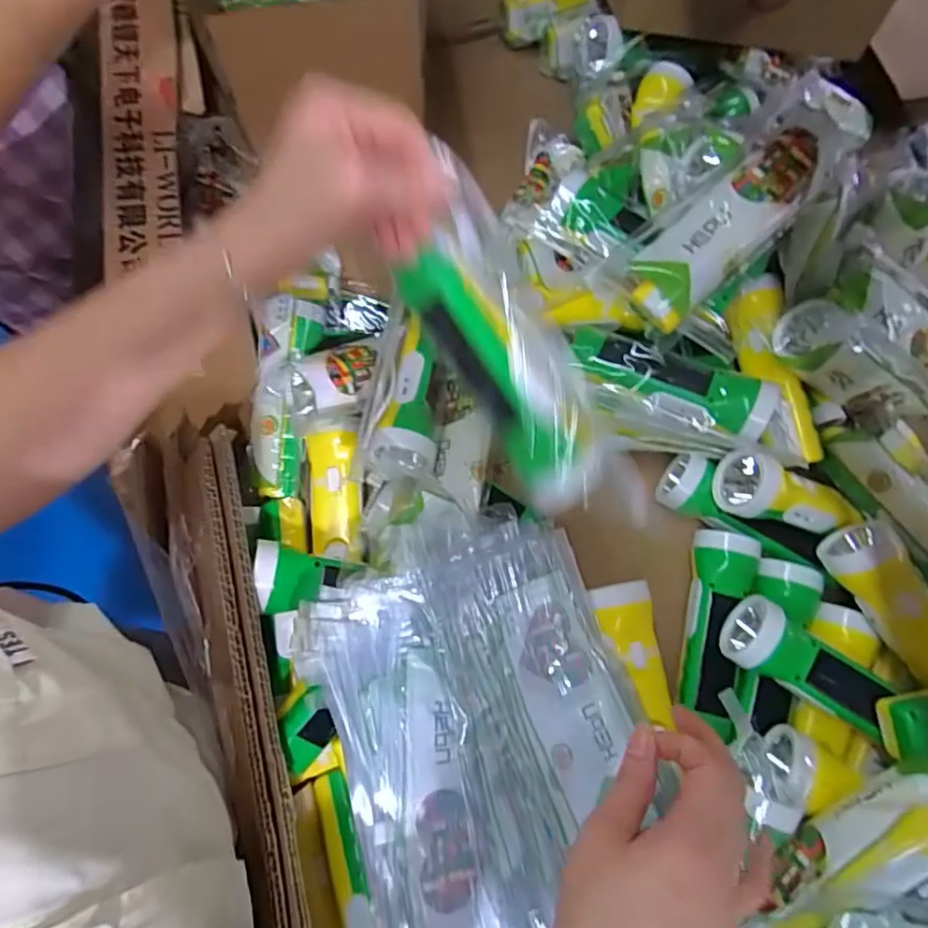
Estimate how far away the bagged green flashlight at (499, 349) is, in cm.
33.9
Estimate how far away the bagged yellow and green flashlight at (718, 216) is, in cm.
43.9
